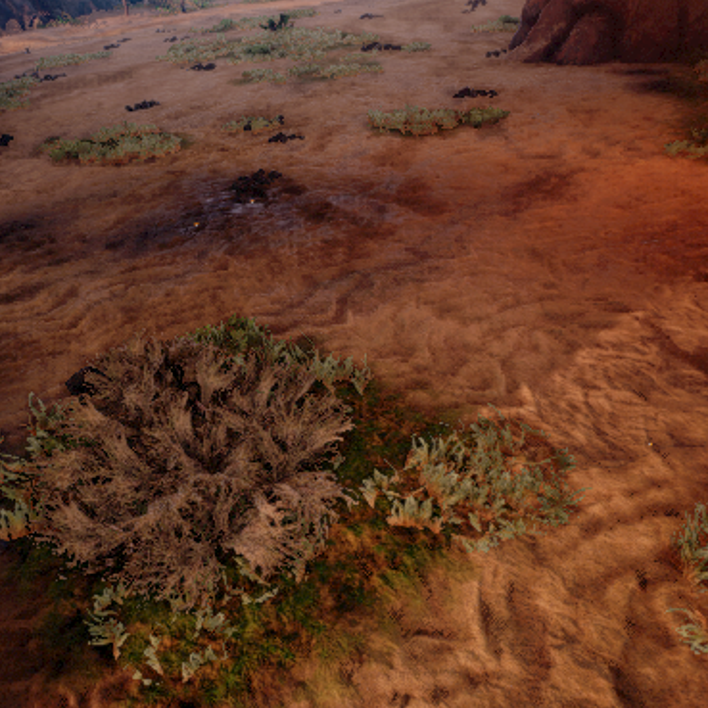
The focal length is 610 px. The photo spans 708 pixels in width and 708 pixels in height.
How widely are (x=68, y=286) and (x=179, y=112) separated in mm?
6879

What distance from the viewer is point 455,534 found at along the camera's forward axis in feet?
8.89

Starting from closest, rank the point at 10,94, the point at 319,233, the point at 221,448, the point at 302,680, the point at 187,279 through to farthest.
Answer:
the point at 302,680 < the point at 221,448 < the point at 187,279 < the point at 319,233 < the point at 10,94

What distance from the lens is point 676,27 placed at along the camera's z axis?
431 inches

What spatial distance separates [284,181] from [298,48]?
9.80 m

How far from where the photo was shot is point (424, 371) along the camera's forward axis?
12.6ft

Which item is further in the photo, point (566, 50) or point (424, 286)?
point (566, 50)

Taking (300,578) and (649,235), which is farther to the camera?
(649,235)

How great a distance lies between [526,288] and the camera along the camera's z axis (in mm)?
4667

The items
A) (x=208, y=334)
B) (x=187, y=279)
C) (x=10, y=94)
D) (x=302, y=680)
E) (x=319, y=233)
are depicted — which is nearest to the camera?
(x=302, y=680)

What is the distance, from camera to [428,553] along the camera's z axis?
8.59ft

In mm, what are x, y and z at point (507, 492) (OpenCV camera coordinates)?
(689, 648, 2882)

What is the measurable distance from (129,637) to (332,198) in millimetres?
5184

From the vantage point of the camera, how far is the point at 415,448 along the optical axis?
9.92 feet

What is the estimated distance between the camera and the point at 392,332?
424cm

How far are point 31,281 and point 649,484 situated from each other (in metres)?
4.82

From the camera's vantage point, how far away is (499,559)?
8.54 ft

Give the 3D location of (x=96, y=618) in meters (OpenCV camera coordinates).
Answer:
(-1.02, 1.06, 2.25)

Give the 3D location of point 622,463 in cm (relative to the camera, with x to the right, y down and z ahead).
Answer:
(128, 55, 313)

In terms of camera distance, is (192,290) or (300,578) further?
(192,290)

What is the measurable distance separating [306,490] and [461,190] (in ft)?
15.6

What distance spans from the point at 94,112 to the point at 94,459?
1053 centimetres

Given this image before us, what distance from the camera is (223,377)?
3.06 m
